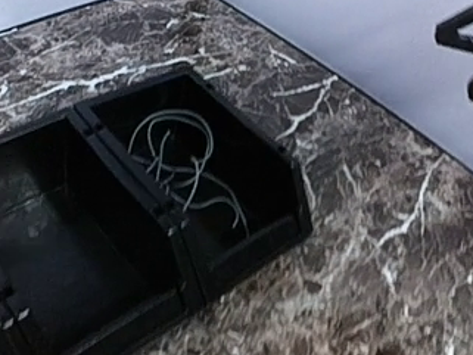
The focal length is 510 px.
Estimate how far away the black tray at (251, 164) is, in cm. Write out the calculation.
True size ≈ 18.2 cm
Opposite edges: (148, 81), (271, 260)
Apparent size = sqrt((271 - 148)^2 + (260 - 81)^2) = 217 px
Distance from the camera = focal length * true size / apparent size = 510 * 18.2 / 217 = 42.8 cm
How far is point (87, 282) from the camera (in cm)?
35.6
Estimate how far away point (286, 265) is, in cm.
42.4
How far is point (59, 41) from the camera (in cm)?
54.9
